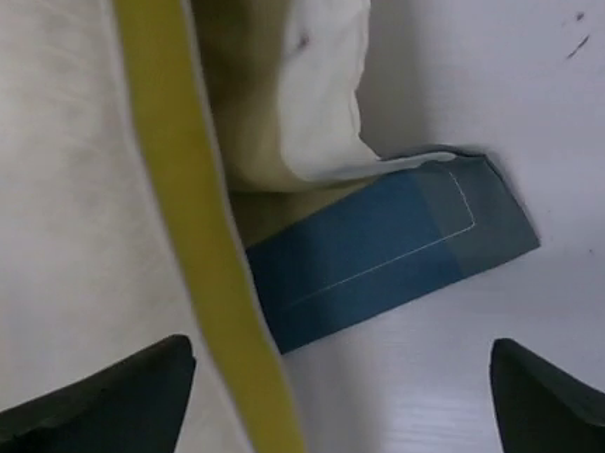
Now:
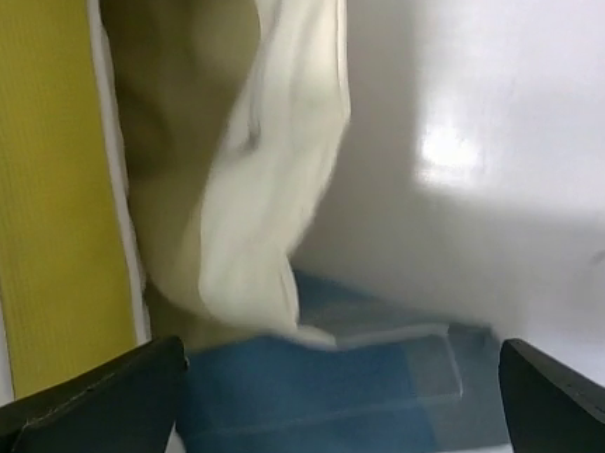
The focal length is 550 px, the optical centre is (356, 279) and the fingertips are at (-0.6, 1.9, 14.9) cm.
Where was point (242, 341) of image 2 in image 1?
[306, 217]
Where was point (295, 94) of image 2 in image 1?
[329, 2]
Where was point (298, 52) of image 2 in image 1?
out of view
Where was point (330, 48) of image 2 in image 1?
out of view
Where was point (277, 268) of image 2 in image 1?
[347, 108]
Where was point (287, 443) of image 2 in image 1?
[348, 298]
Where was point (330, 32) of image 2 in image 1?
out of view
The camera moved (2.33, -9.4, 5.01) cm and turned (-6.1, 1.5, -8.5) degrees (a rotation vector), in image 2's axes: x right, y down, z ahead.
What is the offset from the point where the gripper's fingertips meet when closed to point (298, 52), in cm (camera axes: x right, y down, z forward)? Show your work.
Match in image 1: out of view, so can't triangulate
Depth by eye ≈ 15.6 cm
Right of the camera = (x − centre x) × depth / focal length = (298 − 356) × 15.6 / 550 = -1.6 cm
Down from the camera = (y − centre y) × depth / focal length = (52 − 279) × 15.6 / 550 = -6.4 cm
From the fingertips = (right, down, depth) − fingertips = (-1.6, -6.4, 15.6) − (-0.6, 1.9, 14.9) = (-1.0, -8.3, 0.7) cm
Between the fingers? no
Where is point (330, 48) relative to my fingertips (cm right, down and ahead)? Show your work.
Match in image 1: out of view, so can't triangulate
Depth by eye ≈ 15.3 cm
Right of the camera = (x − centre x) × depth / focal length = (330 − 356) × 15.3 / 550 = -0.7 cm
Down from the camera = (y − centre y) × depth / focal length = (48 − 279) × 15.3 / 550 = -6.4 cm
From the fingertips = (right, down, depth) − fingertips = (-0.7, -6.4, 15.3) − (-0.6, 1.9, 14.9) = (-0.1, -8.3, 0.4) cm
Between the fingers? no
